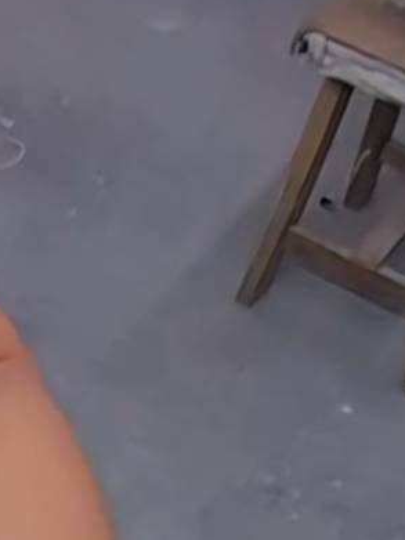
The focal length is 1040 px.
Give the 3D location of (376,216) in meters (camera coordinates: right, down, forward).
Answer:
(0.247, -0.075, 1.490)

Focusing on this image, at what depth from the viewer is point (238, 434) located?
1261mm

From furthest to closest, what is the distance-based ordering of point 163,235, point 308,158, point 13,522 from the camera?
1. point 163,235
2. point 308,158
3. point 13,522

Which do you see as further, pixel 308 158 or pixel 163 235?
pixel 163 235

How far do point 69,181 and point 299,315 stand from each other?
40.8cm

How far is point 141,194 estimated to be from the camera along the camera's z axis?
1574mm

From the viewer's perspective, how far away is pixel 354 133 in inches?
58.88

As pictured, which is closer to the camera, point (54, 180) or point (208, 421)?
point (208, 421)

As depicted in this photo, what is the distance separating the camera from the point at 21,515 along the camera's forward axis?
0.875 feet

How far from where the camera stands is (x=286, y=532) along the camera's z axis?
117.5 cm

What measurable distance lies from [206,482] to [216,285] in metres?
0.327

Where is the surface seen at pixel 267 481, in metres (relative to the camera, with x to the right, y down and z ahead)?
(0.077, 0.251, 1.221)

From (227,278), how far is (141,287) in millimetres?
118

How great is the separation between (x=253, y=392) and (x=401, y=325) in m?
0.225

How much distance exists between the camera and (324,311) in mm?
1410

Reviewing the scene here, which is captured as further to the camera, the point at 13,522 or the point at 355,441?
the point at 355,441

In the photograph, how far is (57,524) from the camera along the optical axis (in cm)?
26.7

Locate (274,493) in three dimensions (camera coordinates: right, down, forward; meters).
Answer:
(0.084, 0.263, 1.209)

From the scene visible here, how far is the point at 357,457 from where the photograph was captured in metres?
1.246

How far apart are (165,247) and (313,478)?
44.2 centimetres

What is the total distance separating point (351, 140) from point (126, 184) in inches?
13.29

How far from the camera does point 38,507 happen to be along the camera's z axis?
0.887 feet

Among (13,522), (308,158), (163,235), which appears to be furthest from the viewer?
(163,235)
